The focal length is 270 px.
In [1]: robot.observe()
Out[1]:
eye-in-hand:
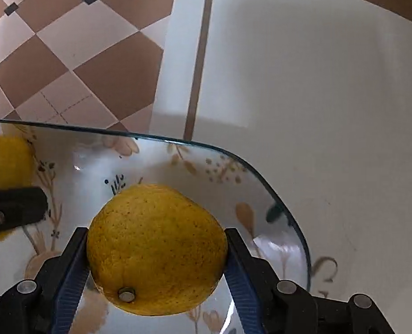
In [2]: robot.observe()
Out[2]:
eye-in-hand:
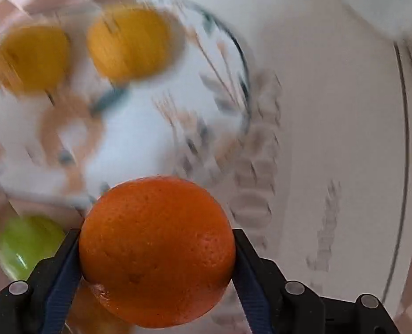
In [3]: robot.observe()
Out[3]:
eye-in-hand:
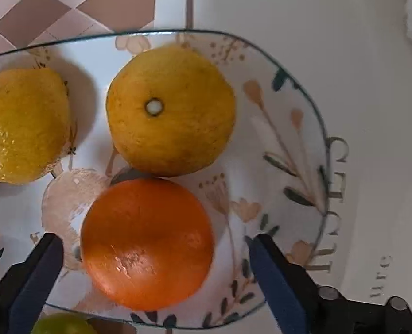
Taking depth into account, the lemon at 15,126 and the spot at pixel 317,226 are 149 mm apart.
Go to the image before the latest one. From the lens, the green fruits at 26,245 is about 148 mm away.
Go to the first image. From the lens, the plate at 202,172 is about 124 mm away.
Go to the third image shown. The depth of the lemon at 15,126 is 95 mm.
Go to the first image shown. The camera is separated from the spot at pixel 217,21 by 149 mm.
